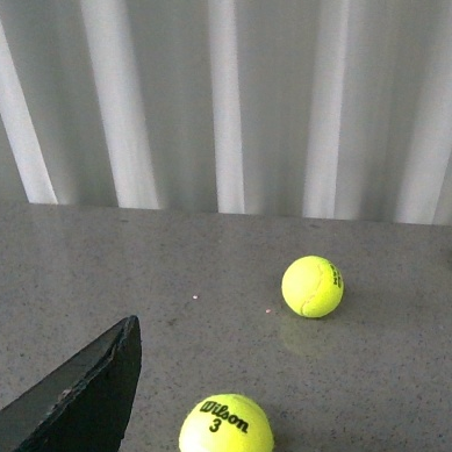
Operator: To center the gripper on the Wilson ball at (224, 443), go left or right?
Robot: left
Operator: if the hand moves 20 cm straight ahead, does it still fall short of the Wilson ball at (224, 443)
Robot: no
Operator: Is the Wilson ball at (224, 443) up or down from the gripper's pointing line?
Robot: down
